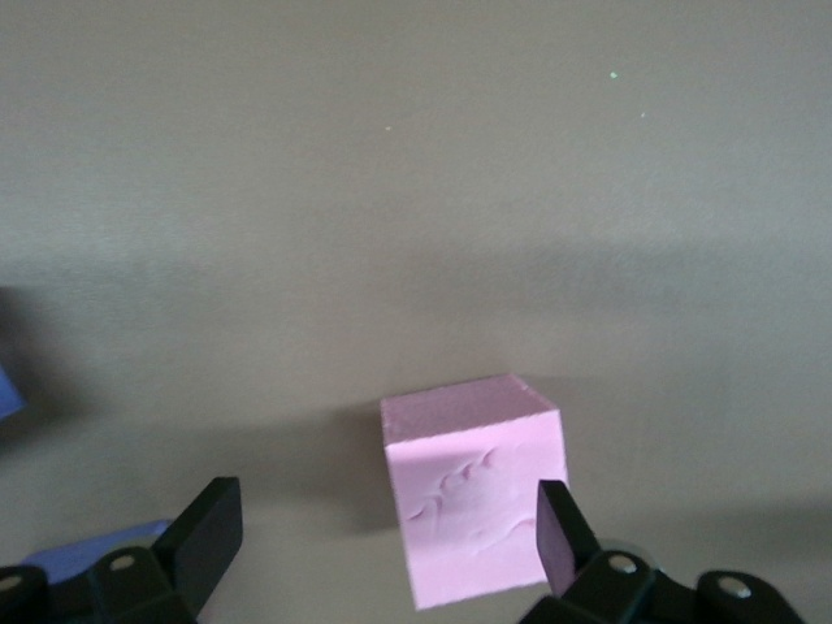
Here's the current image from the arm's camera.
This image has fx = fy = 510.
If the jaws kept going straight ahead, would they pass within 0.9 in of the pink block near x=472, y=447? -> no
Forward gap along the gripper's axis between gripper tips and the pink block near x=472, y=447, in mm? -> about 8 mm
